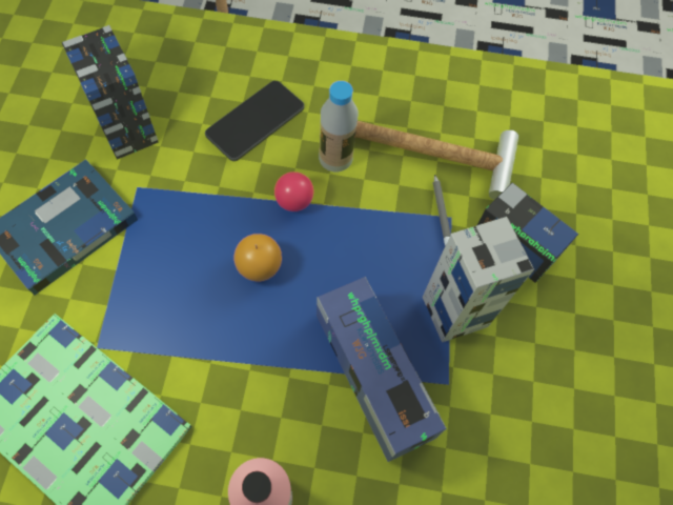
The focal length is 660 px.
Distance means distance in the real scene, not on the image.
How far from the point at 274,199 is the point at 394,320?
25.2cm

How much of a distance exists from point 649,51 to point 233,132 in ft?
4.975

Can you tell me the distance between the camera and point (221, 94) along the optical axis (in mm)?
1044

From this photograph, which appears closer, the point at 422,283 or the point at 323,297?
the point at 323,297

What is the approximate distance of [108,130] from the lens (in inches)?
36.32

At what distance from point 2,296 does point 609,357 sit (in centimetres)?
82.7

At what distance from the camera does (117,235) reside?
3.053 feet

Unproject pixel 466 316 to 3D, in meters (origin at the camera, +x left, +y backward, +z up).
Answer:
(-0.158, -0.802, -0.077)

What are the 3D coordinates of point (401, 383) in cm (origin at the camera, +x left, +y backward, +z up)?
(-7.7, -78.8, -15.7)

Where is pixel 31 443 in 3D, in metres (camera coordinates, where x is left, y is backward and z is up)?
(0.375, -0.794, -0.234)

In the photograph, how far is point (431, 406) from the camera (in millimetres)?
778

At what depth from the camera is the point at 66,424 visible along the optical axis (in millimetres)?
806

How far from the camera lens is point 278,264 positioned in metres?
0.882

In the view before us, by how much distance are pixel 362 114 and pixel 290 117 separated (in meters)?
0.114

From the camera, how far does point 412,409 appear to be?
77.6 cm

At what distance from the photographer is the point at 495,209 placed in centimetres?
89.4

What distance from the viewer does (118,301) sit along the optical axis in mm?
889

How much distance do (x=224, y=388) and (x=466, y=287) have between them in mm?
340

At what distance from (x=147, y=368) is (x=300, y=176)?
33.3 centimetres
